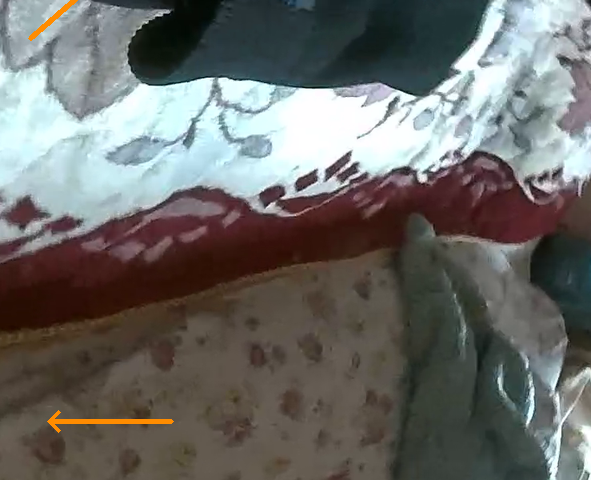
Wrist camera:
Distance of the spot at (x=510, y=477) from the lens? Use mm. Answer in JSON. {"result_mm": 552}
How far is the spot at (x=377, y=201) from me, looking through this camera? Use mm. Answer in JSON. {"result_mm": 509}
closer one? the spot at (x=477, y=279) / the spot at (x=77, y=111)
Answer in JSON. {"result": "spot at (x=77, y=111)"}
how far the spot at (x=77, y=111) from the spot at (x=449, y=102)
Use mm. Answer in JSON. {"result_mm": 348}
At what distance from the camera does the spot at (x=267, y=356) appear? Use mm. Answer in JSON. {"result_mm": 430}
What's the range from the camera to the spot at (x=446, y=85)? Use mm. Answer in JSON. {"result_mm": 404}
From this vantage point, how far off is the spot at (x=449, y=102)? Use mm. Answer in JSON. {"result_mm": 432}
